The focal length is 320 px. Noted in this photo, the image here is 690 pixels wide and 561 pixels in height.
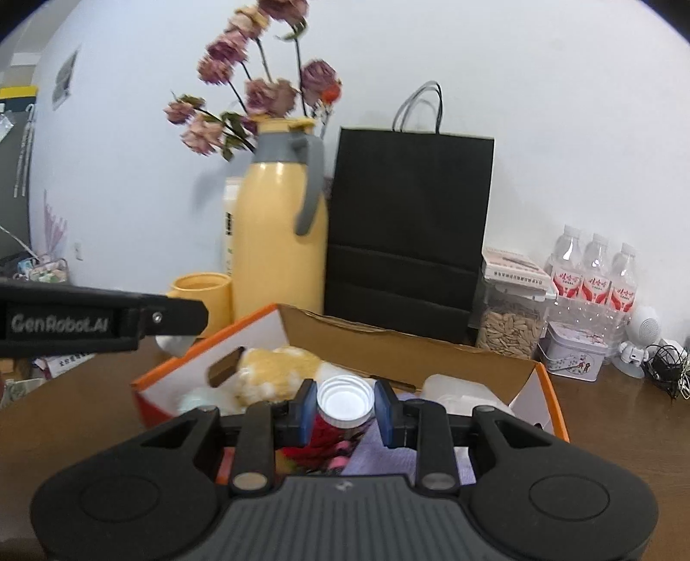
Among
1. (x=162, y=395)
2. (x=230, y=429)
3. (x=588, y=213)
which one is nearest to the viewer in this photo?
(x=230, y=429)

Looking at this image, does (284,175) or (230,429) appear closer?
(230,429)

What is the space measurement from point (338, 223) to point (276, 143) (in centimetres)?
17.9

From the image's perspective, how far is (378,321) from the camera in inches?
20.86

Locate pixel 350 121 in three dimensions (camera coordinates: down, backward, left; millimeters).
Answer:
(-371, -549, -9)

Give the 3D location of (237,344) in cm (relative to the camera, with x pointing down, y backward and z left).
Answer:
(3.5, -32.9, 11.6)

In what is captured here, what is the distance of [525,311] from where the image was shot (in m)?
0.42

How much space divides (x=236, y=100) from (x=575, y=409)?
0.90 m

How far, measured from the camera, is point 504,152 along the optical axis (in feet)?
1.54

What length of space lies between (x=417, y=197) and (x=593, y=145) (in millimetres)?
369

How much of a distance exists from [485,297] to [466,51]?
0.47m

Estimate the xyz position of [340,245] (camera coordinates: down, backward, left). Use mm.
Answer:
(-109, -524, 10)

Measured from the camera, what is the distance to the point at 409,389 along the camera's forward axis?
0.37 meters

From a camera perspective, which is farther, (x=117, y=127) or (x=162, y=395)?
(x=117, y=127)

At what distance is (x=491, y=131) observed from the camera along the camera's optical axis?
0.46m

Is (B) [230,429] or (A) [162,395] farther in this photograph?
(A) [162,395]

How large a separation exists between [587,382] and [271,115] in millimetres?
641

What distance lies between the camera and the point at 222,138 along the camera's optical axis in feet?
1.54

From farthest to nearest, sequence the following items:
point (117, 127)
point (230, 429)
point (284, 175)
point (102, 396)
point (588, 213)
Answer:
point (117, 127) → point (588, 213) → point (284, 175) → point (102, 396) → point (230, 429)

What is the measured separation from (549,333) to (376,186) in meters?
0.36

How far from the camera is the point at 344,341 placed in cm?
38.5

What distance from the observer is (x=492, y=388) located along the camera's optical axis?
33.3 cm

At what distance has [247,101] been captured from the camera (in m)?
0.39
